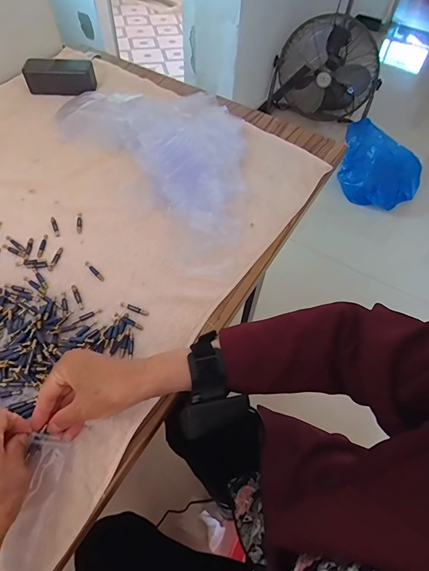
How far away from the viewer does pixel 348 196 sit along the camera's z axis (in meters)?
1.695

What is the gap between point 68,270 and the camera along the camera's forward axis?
0.501 metres

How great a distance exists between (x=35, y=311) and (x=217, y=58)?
145.1 centimetres

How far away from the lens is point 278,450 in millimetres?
563

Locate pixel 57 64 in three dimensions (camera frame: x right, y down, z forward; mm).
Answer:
(-314, -444, 718)

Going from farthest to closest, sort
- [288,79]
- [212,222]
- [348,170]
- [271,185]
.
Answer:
[288,79] → [348,170] → [271,185] → [212,222]

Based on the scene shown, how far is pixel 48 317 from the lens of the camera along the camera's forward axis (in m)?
0.450

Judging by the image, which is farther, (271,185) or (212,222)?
(271,185)

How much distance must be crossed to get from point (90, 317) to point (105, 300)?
30 mm

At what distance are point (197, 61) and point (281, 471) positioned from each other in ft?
5.420

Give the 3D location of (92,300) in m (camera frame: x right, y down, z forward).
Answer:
(-0.162, 0.020, 0.479)

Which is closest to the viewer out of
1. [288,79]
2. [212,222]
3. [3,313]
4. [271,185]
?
[3,313]

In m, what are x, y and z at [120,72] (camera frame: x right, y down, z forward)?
(-0.204, -0.462, 0.777)

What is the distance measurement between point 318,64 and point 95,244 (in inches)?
64.55

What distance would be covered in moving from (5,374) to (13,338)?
43 millimetres

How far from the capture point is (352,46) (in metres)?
1.607

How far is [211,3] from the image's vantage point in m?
1.322

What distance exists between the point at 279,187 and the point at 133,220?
0.250 m

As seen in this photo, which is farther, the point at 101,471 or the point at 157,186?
the point at 157,186

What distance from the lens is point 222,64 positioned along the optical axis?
59.64 inches

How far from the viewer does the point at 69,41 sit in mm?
2026

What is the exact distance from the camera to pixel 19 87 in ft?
2.366

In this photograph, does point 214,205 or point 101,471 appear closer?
point 101,471
